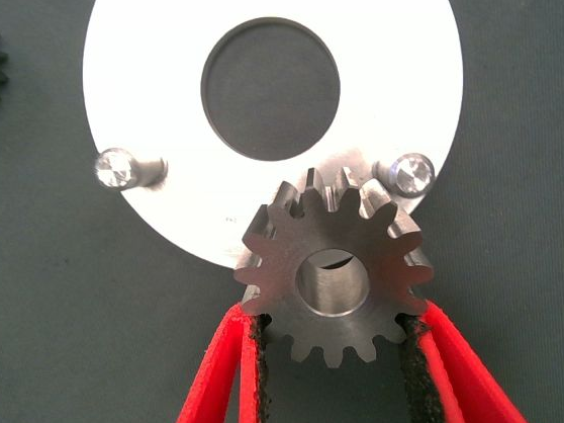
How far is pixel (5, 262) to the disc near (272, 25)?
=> Approx. 144 mm
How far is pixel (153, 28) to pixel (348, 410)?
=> Approx. 170 mm
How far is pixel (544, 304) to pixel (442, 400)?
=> Approx. 118 mm
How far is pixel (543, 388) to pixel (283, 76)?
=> Approx. 166 mm
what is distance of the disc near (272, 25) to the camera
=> Approx. 141 mm
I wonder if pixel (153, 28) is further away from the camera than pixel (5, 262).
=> Nope
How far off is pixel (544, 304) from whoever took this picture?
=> Approx. 153 mm
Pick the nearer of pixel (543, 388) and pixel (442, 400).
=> Pixel (442, 400)
